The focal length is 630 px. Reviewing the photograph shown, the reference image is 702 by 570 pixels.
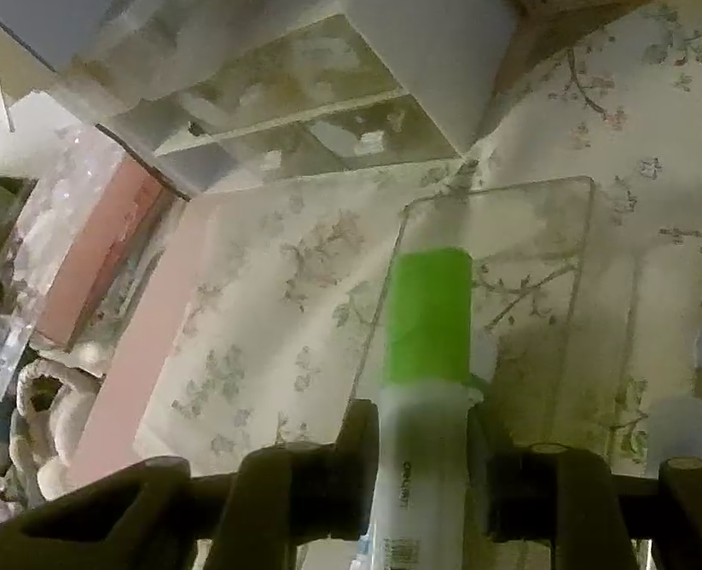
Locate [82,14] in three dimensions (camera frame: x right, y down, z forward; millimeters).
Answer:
(-133, -128, 268)

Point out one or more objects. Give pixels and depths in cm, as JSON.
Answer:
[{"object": "green-capped white glue stick", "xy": [424, 404], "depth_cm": 13.8}]

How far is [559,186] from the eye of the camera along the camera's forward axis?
24.1 centimetres

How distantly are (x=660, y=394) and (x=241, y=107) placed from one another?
0.769 feet

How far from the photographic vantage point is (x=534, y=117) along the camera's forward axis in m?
0.26

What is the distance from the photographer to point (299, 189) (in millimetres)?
352

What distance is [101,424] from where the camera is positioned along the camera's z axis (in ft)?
1.25

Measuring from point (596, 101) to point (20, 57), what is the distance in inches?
10.26

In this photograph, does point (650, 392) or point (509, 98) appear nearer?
point (650, 392)

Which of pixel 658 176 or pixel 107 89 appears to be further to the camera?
pixel 107 89

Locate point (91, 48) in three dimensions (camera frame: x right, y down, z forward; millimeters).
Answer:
(-125, -109, 268)

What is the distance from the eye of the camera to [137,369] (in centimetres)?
38.0

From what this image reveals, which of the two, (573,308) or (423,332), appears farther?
(573,308)

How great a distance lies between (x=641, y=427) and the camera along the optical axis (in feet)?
0.58

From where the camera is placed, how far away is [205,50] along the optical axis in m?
0.27

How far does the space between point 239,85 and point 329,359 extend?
138mm

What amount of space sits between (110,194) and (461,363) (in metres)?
0.53

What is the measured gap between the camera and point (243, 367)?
0.31 m
